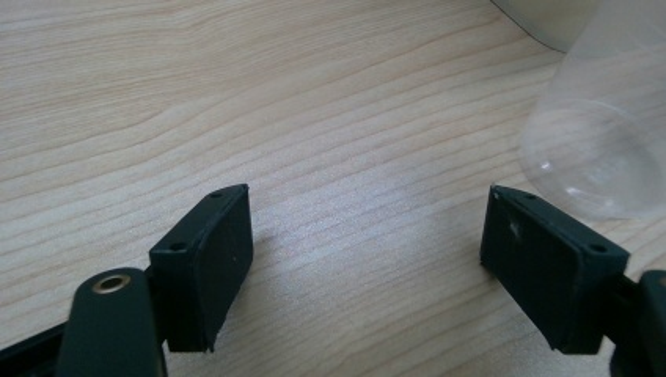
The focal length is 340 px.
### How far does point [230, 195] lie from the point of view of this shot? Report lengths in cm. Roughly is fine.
8

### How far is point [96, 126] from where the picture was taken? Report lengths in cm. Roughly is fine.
13

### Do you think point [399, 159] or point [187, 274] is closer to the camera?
point [187, 274]

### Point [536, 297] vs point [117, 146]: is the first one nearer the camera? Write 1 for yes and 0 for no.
1

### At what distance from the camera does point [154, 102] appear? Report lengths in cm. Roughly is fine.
13

